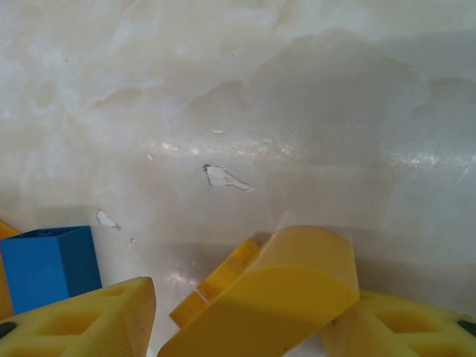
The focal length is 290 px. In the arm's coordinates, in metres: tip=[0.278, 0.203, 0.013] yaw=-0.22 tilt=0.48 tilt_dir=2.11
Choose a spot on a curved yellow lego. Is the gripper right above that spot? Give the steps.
Curved yellow lego: at (275, 291)
Going straight down, the gripper lands at: (240, 292)
Error right in the picture ≈ 0.016 m
Error up in the picture ≈ 0.014 m
Picture right, in the arm's axes = (cos(yaw), sin(yaw)) = (cos(-0.22), sin(-0.22)) = (0.976, -0.218)
Picture up, in the arm's axes = (-sin(yaw), cos(yaw)) = (0.218, 0.976)
Move = error right * picture right + error up * picture up = 0.016 * (0.976, -0.218) + 0.014 * (0.218, 0.976) = (0.019, 0.010) m
Goal = tip + move = (0.278, 0.203) + (0.019, 0.010) = (0.297, 0.213) m
Distance to move = sqrt(0.019^2 + 0.010^2) = 0.021 m
Lined up (within 0.02 m)? 0.021 >= 0.02, so no
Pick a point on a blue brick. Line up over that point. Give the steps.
Blue brick: at (50, 264)
Going straight down, the gripper lands at: (240, 292)
Error right in the picture ≈ -0.071 m
Error up in the picture ≈ 0.004 m
Picture right, in the arm's axes = (cos(yaw), sin(yaw)) = (cos(-0.22), sin(-0.22)) = (0.976, -0.218)
Picture up, in the arm's axes = (-sin(yaw), cos(yaw)) = (0.218, 0.976)
Move = error right * picture right + error up * picture up = -0.071 * (0.976, -0.218) + 0.004 * (0.218, 0.976) = (-0.068, 0.019) m
Goal = tip + move = (0.278, 0.203) + (-0.068, 0.019) = (0.210, 0.222) m
Distance to move = sqrt((-0.068)^2 + 0.019^2) = 0.071 m
Lined up already (within 0.02 m)? 0.071 >= 0.02, so no
